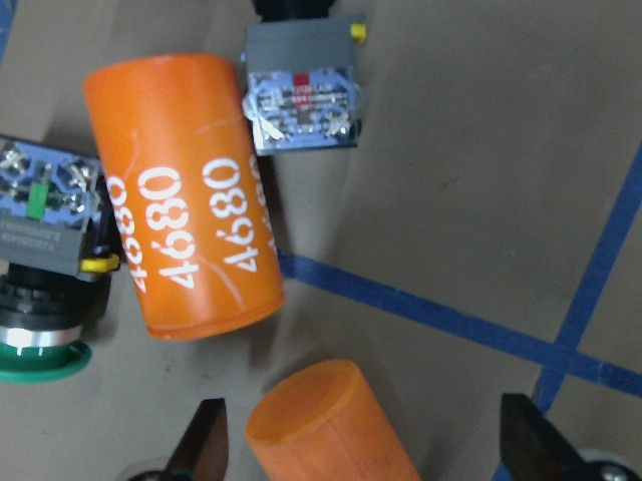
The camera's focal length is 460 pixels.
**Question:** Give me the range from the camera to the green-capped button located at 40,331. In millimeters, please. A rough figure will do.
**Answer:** 141

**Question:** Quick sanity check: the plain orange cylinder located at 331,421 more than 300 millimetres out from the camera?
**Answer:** No.

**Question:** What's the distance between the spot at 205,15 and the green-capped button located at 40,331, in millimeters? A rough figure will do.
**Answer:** 117

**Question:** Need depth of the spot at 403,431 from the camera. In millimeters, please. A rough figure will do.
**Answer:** 189

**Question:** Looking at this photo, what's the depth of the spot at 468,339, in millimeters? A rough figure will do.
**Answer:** 183

